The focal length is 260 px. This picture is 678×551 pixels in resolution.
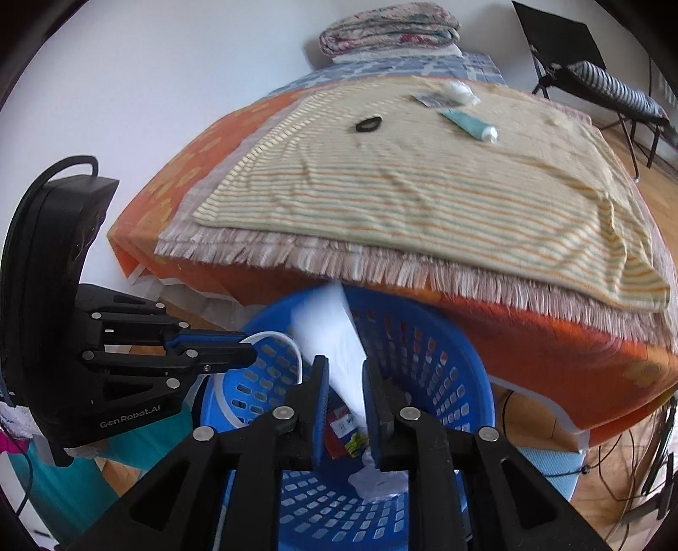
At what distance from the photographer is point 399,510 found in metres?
0.191

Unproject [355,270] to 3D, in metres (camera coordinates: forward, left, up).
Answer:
(0.184, -0.010, 0.017)

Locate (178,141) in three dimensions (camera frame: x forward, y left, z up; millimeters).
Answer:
(674, 578, 546)

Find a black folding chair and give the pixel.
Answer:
(593, 71)

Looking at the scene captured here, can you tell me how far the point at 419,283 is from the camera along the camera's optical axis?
0.547 feet

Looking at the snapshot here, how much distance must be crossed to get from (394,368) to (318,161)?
0.979ft

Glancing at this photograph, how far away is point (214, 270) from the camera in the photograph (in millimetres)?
270

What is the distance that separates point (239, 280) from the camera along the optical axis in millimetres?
286

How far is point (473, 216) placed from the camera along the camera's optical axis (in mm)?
177

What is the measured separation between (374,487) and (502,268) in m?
0.302

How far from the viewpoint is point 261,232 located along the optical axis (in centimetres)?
23.1

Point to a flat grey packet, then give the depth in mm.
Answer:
(432, 100), 309 mm

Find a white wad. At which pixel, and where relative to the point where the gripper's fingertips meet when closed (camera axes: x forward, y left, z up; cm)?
(459, 91), offset (13.8, -17.4, 33.8)

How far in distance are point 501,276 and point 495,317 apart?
2.9 cm

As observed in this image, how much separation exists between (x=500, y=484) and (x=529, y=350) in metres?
0.165

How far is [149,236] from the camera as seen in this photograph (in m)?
0.346

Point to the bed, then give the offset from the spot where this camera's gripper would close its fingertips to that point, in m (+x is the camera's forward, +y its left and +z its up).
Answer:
[529,352], offset (0.036, -0.149, -0.009)

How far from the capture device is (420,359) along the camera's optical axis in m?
0.283

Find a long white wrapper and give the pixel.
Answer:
(339,352)

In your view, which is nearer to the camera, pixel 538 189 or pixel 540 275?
pixel 540 275

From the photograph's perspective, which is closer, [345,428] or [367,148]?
[367,148]

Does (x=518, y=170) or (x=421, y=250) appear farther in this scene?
(x=518, y=170)
